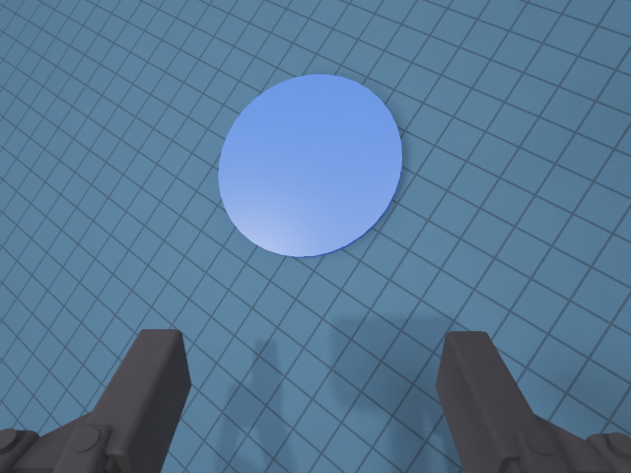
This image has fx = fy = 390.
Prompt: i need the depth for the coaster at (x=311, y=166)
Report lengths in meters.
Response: 0.211

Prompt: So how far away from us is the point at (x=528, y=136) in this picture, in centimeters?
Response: 18.8

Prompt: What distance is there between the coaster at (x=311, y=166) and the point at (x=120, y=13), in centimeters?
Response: 18.8

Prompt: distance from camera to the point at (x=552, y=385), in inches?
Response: 6.6

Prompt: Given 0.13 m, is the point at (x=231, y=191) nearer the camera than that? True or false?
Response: false

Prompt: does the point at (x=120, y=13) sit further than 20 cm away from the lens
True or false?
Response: true

